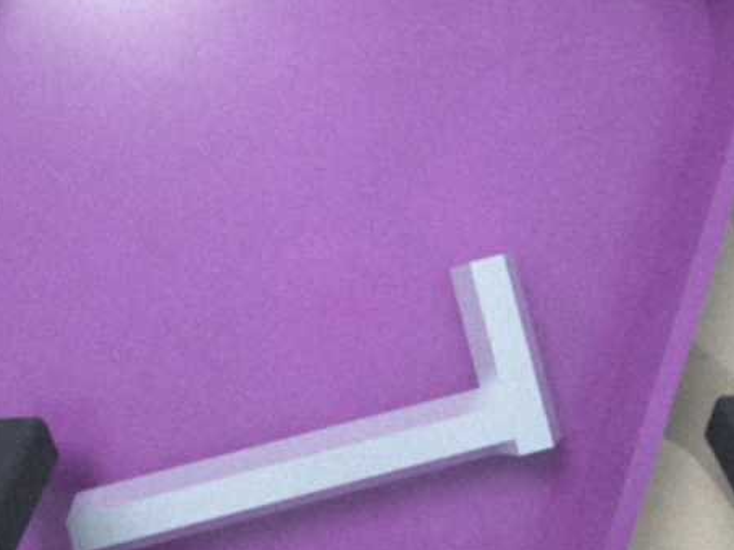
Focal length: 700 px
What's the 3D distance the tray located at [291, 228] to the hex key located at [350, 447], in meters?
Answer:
It comes to 0.032 m.
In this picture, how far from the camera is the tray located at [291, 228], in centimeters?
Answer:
Its depth is about 10.0 cm.
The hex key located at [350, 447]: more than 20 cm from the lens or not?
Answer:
Nope
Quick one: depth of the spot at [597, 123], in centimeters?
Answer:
It's 10.1 cm away.
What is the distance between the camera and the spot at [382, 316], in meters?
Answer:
I'd say 0.100 m.
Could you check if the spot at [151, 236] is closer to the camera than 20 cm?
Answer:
Yep
